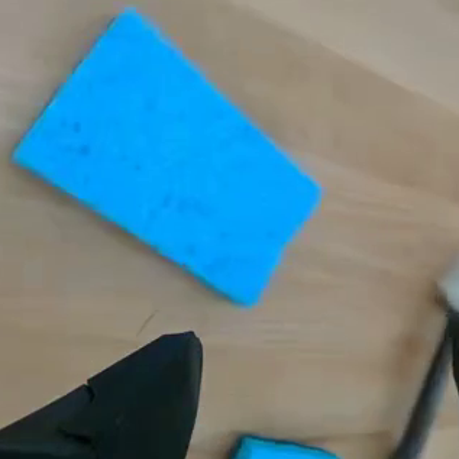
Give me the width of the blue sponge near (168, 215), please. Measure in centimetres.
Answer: 6.2 centimetres
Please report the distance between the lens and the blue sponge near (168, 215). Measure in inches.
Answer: 6.9 inches
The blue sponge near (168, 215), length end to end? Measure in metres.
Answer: 0.104 metres
